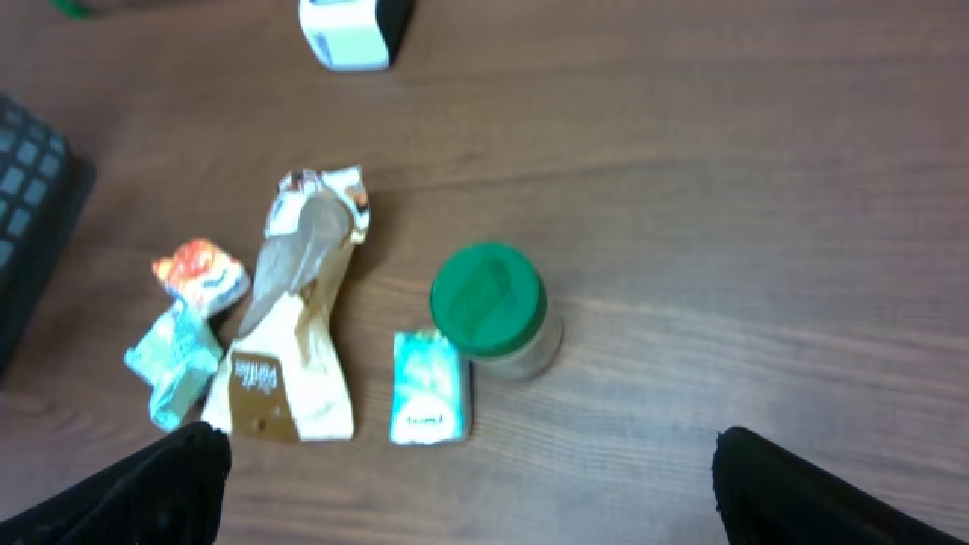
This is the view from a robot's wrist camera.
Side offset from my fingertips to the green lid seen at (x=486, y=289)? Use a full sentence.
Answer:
The left-right offset of the green lid seen at (x=486, y=289) with respect to the end effector is 0.1 inches right.
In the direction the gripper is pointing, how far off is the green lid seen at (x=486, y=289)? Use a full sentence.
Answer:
The forward distance from the fingertips along the gripper's axis to the green lid seen at (x=486, y=289) is 7.0 inches.
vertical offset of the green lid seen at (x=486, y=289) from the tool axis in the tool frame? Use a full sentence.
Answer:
The gripper's vertical error to the green lid seen at (x=486, y=289), expressed in its own frame, is 2.2 inches down.
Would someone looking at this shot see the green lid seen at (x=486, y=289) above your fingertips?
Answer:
Yes.
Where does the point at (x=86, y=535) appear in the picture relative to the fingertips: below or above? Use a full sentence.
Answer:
The point at (x=86, y=535) appears below the fingertips in the picture.
